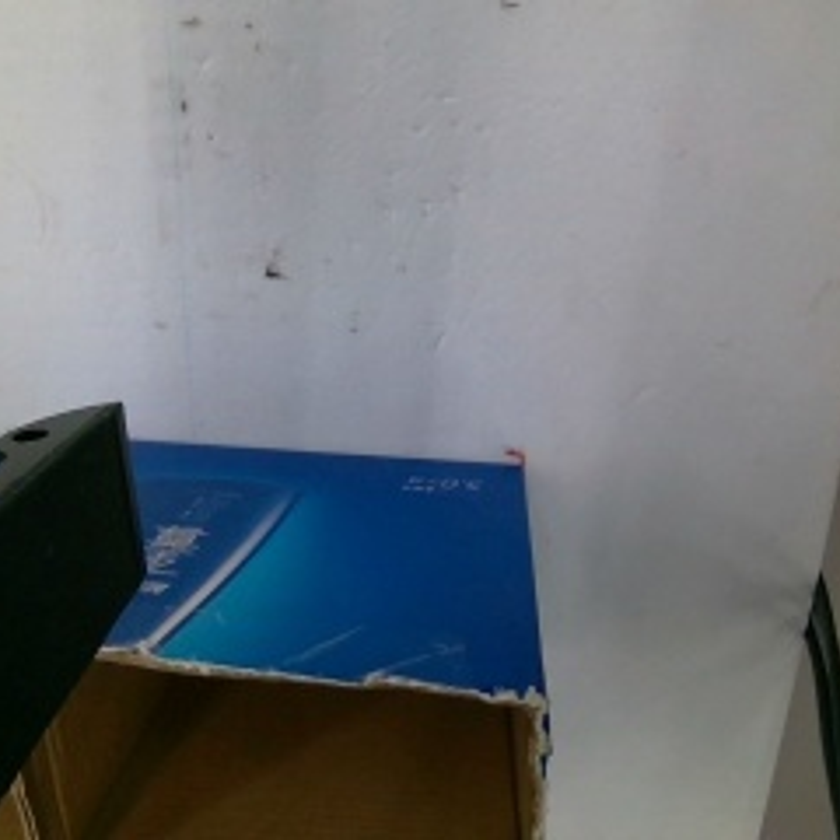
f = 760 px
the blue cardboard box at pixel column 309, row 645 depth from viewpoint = 8 inches.
